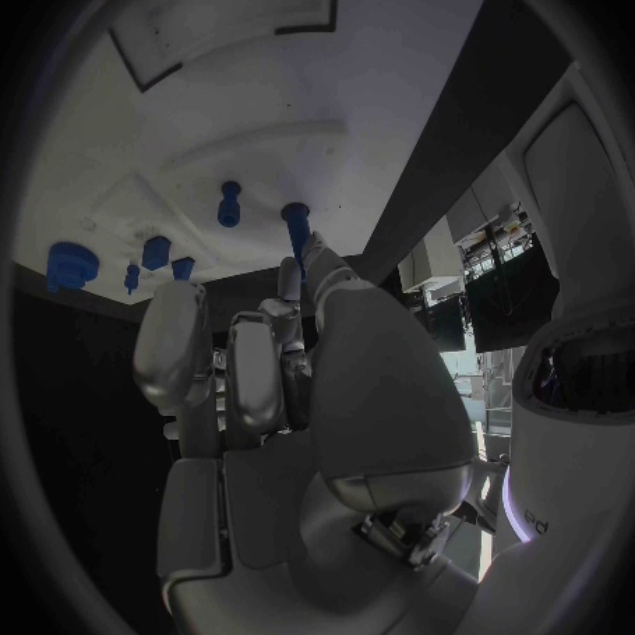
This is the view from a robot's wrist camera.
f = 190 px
- more distant: the slim blue peg seen at (296, 236) or pixel (349, 162): The slim blue peg seen at (296, 236)
- pixel (282, 166) observed depth: 3.8 inches
- pixel (275, 122) camera depth: 2.9 inches
- pixel (200, 250) camera range: 6.1 inches
